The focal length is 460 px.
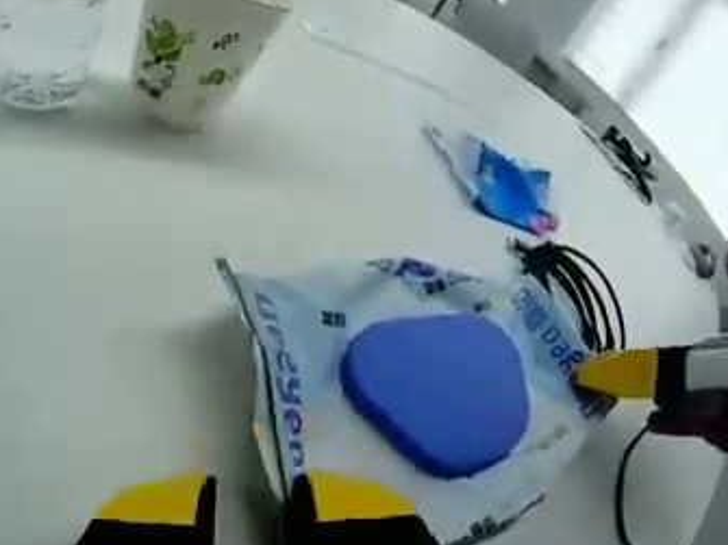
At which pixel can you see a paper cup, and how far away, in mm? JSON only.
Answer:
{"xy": [205, 35], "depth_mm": 177}

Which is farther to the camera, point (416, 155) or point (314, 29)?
point (314, 29)

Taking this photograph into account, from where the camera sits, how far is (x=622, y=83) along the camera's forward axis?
7.702 feet

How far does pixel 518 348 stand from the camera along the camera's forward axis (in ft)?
0.79

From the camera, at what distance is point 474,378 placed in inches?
7.84

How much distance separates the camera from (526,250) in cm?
34.9

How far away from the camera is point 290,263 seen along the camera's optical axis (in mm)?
201

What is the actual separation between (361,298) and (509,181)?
10.68 inches

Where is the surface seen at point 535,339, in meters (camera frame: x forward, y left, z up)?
(0.250, -0.100, -0.037)

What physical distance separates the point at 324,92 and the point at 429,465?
0.29 metres

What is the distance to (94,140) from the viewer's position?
17.9 cm

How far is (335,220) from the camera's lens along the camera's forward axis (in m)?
0.24

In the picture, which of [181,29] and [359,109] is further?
[359,109]

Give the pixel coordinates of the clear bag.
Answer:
(416,385)

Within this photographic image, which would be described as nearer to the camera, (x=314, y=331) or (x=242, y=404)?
(x=242, y=404)

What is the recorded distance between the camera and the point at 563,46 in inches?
104.66

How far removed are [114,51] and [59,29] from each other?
0.10m

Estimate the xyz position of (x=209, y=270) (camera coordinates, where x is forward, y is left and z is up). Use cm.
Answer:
(17.2, 6.0, 0.1)

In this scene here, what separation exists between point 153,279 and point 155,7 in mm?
126
